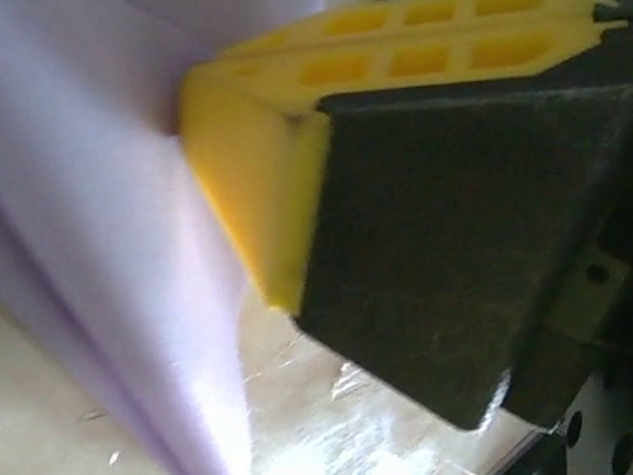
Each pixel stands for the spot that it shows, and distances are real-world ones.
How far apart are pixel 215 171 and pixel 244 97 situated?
1.7 cm

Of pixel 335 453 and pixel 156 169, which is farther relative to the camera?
pixel 335 453

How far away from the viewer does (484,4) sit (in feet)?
0.34

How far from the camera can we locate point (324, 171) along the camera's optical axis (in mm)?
84

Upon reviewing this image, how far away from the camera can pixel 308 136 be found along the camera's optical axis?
82 millimetres

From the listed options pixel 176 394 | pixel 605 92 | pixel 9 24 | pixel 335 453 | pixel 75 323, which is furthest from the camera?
pixel 335 453

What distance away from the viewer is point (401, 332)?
0.09 m

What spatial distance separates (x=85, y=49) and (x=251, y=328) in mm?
68

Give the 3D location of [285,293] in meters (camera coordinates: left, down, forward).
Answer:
(0.005, 0.008, 0.097)

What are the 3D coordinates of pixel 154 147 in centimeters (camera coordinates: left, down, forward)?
(2.7, -1.5, 11.3)

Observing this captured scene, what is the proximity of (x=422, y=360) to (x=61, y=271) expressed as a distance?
0.190ft

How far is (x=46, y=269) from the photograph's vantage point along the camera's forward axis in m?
0.10

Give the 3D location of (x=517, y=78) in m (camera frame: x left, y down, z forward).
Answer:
(-0.023, -0.018, 0.076)

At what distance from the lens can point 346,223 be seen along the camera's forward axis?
0.09 meters

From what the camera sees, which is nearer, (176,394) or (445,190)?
(445,190)

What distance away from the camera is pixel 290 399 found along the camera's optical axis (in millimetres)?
163

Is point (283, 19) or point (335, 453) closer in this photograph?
point (283, 19)

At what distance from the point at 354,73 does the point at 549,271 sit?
3.8 centimetres

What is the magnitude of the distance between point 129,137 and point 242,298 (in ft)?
0.14

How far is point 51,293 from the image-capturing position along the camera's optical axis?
0.11 metres

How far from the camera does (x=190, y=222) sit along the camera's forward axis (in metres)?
0.12

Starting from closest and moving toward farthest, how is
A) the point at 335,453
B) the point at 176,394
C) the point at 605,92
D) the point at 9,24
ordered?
the point at 605,92 < the point at 9,24 < the point at 176,394 < the point at 335,453

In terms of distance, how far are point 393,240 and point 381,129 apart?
0.01m
